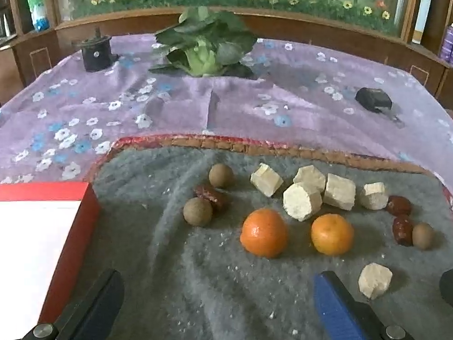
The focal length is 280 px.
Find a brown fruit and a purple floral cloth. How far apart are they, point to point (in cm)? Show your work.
Brown fruit: pixel (198, 209), depth ≈ 21.2 cm
Purple floral cloth: pixel (65, 120), depth ≈ 34.5 cm
Gap across the image ≈ 23.5 cm
Depth gap = 34.5 - 21.2 = 13.3 cm
Distance = sqrt(gap across the image^2 + depth gap^2) = sqrt(23.5^2 + 13.3^2) = 27.0 cm
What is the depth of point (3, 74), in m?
1.083
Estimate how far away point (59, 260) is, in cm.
15.5
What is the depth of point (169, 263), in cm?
19.7
